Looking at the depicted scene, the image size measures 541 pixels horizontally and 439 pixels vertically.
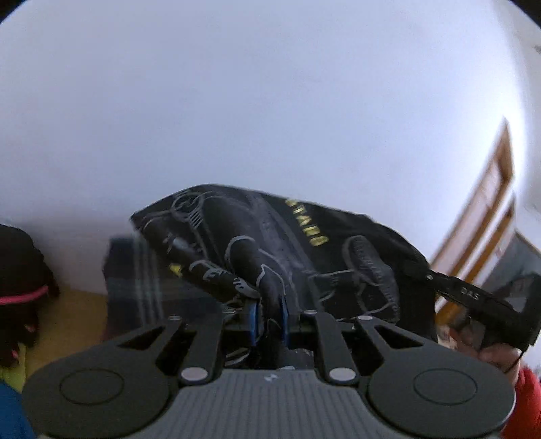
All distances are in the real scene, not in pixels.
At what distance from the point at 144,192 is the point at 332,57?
45.1 cm

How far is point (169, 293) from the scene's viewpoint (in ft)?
1.257

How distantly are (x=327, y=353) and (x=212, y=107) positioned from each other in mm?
437

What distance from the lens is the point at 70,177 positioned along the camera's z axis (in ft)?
1.164

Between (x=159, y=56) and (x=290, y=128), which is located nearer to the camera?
(x=159, y=56)

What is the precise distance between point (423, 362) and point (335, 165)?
55.6 centimetres

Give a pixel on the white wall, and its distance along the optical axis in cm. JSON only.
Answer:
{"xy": [271, 101], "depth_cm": 42.4}

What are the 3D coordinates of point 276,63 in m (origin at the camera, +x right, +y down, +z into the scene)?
(0.006, -0.320, 0.377)

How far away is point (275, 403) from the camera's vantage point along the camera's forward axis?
50 millimetres

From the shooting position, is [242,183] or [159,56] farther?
[242,183]

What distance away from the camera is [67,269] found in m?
0.457

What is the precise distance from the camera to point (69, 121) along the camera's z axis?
0.297 m

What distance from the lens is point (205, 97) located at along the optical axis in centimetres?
37.8

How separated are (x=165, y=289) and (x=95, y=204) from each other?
0.231 meters

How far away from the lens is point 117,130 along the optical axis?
0.350 metres

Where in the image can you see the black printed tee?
(271,243)

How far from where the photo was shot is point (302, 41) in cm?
36.0

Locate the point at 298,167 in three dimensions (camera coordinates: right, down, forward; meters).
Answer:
(0.057, -0.161, 0.536)
